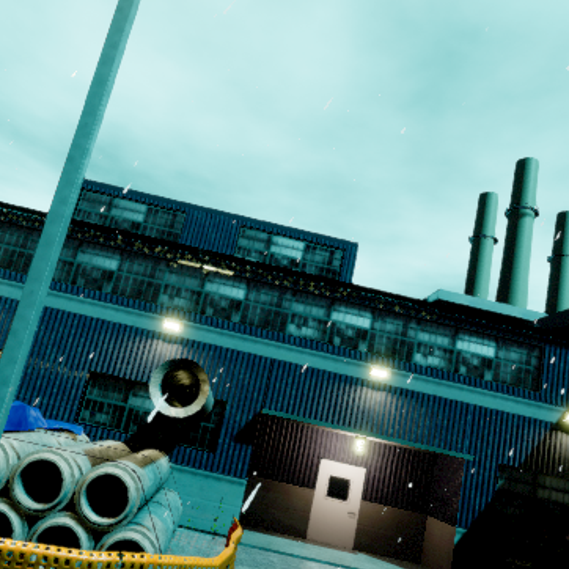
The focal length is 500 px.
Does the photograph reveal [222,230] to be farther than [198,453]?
Yes

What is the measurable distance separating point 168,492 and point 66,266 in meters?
7.21

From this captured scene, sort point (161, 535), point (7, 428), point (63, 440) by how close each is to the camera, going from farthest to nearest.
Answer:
1. point (63, 440)
2. point (7, 428)
3. point (161, 535)

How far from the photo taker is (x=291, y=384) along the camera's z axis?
47.1 feet

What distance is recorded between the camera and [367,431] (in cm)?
1426

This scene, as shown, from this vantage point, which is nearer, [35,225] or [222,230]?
[35,225]

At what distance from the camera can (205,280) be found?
49.4 feet

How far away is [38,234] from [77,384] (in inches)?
185

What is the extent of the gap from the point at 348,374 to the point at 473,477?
15.0 feet

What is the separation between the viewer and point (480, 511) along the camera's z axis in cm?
1403

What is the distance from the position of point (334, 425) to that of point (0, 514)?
8.31m

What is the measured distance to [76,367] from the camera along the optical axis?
1373cm

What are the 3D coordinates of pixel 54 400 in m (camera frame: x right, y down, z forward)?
(-6.41, 3.27, 13.40)

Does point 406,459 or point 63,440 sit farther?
point 406,459

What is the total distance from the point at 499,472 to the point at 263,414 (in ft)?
23.1

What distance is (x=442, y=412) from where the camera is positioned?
14693 mm

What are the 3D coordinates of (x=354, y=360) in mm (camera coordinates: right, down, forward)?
(2037, 2323, 14794)

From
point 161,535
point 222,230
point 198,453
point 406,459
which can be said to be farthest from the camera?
point 222,230

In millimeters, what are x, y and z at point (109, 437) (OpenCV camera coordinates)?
(-4843, 4286, 13309)

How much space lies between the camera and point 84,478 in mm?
7869

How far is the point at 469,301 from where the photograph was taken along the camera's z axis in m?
37.3

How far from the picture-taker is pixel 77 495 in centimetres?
779

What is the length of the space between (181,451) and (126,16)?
1080cm
